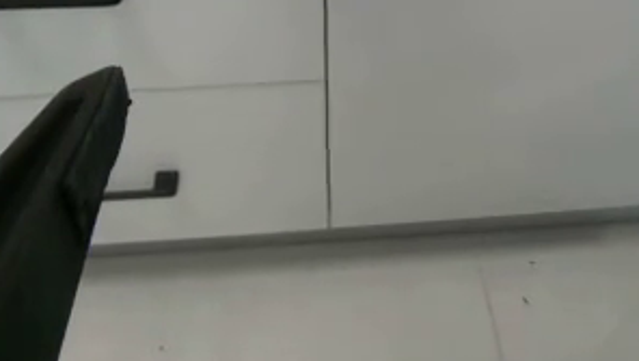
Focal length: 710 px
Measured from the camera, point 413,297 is 30.5 inches away.
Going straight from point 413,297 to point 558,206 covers 7.2 inches.
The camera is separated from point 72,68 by 20.8 inches.
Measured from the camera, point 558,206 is 28.0 inches away.
